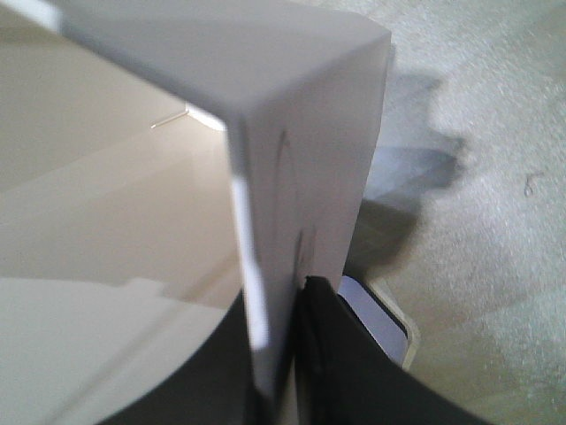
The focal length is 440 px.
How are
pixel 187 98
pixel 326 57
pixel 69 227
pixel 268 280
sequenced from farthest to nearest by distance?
pixel 69 227 > pixel 326 57 > pixel 268 280 > pixel 187 98

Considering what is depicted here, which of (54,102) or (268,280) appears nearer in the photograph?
(268,280)

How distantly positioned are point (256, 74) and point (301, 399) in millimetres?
65

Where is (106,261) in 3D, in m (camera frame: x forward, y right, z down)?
(0.305, -0.123, 0.044)

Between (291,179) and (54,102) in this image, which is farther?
(54,102)

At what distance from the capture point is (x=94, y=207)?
14.25 inches

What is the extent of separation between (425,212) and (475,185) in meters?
0.08

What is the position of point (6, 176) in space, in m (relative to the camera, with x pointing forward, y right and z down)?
(0.343, -0.215, -0.017)

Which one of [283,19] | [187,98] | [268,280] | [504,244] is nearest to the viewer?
[187,98]

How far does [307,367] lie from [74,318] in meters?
0.22

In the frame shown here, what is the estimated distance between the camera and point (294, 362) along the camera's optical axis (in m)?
0.11

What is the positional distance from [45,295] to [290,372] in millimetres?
210

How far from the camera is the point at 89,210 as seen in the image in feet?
1.17

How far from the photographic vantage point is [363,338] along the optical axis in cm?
8.4

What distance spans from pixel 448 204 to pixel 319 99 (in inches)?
24.81

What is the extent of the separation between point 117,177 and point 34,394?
0.764ft

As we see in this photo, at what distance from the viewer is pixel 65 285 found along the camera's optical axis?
0.908 ft

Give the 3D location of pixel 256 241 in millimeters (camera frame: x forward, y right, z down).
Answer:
(79, -5, 8)

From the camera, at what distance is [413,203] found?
706 millimetres

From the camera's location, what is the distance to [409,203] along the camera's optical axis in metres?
0.71

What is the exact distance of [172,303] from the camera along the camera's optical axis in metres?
0.29

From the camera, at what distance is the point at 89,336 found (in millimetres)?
246

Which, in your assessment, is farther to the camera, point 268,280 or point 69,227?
point 69,227
